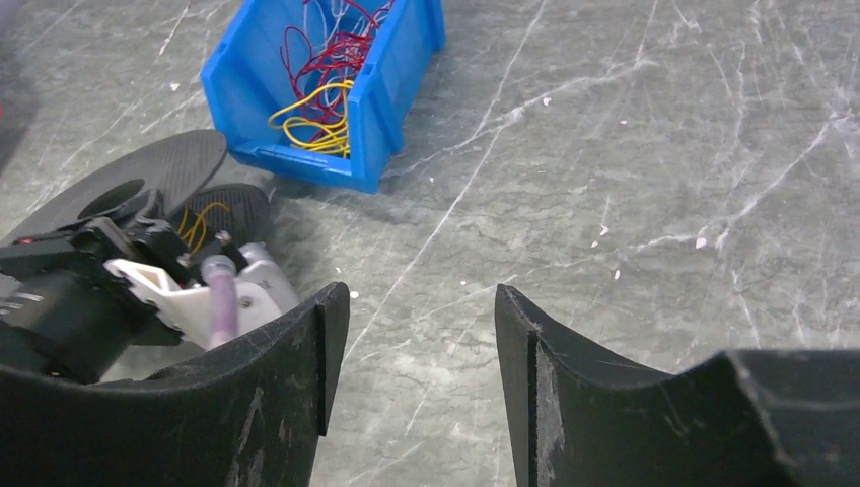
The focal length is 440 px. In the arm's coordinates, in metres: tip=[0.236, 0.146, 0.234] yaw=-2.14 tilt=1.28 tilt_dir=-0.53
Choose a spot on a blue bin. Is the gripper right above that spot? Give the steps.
Blue bin: pixel (242, 75)
Where the gripper would land: (474, 373)
Gap right in the image: about -0.197 m
Gap up in the image: about 0.255 m
Image right, in the arm's axes = (cos(yaw), sin(yaw)) = (cos(-2.14), sin(-2.14)) = (-0.539, -0.842)
Image up, in the arm's axes = (-sin(yaw), cos(yaw)) = (0.842, -0.539)
Move = gap right * image right + gap up * image up = -0.197 * (-0.539, -0.842) + 0.255 * (0.842, -0.539) = (0.321, 0.028) m
New position = tip + move = (0.236, 0.146) + (0.321, 0.028) = (0.557, 0.174) m
Length of the move = sqrt(0.321^2 + 0.028^2) = 0.322 m
Lined up (within 0.02 m)? 0.322 >= 0.02, so no
